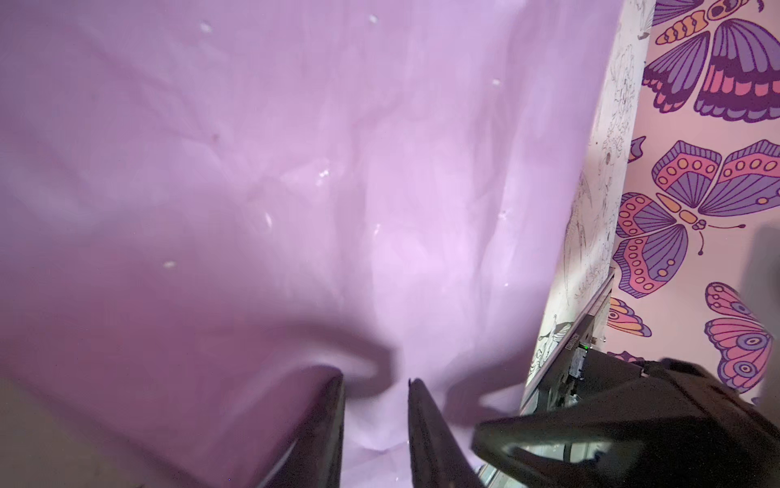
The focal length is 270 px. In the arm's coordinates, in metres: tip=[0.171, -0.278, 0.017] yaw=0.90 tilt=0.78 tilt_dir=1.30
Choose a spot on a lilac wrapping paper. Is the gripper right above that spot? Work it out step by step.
Lilac wrapping paper: pixel (288, 180)
Where the gripper would land: (365, 390)
Error right in the image: about -0.028 m
Error up in the image: about 0.068 m
Image right, in the arm's axes = (cos(yaw), sin(yaw)) = (cos(0.90), sin(0.90)) = (0.622, 0.783)
Image up, in the arm's axes = (-sin(yaw), cos(yaw)) = (-0.783, 0.622)
Move = error right * image right + error up * image up = -0.028 * (0.622, 0.783) + 0.068 * (-0.783, 0.622) = (-0.071, 0.020) m
Target = tip + move = (0.171, -0.278) + (-0.071, 0.020) = (0.100, -0.258) m
Distance to move = sqrt((-0.071)^2 + 0.020^2) = 0.074 m
Lined up (within 0.02 m)? 0.074 >= 0.02, so no
